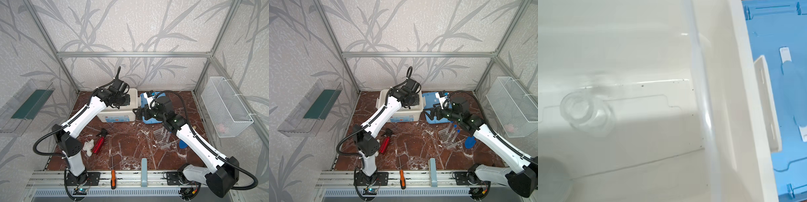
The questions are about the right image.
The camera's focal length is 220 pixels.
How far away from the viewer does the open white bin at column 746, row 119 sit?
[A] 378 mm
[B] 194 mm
[B] 194 mm
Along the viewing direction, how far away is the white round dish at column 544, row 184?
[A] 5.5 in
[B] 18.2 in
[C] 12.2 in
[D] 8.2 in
[C] 12.2 in
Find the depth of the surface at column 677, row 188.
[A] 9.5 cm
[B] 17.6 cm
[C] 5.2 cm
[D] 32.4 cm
[D] 32.4 cm
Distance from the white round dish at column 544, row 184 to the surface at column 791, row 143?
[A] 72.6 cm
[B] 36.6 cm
[B] 36.6 cm
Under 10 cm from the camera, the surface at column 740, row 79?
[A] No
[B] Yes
[A] No
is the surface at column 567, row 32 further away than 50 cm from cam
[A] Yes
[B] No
[B] No
